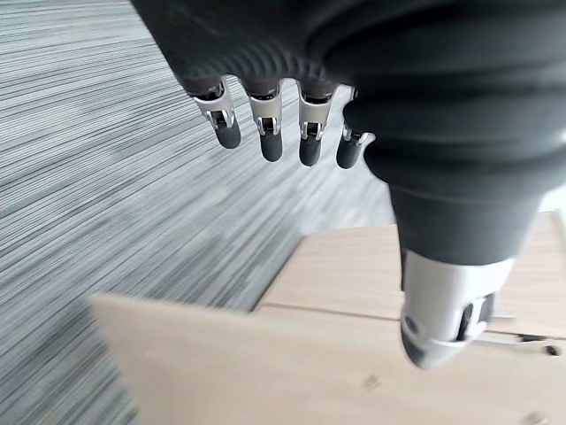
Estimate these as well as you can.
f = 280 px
Camera-wise, point (214, 245) or point (100, 407), which is closer?

Point (100, 407).

Can you measure point (387, 244) to point (91, 405), in cm? Round it.

Approximately 84cm.

Which one is deeper in the image, point (393, 289) or point (387, 244)?

Point (387, 244).

Checking: how far is point (91, 405) from my camera right now, in cm? Round it.

Approximately 55cm.

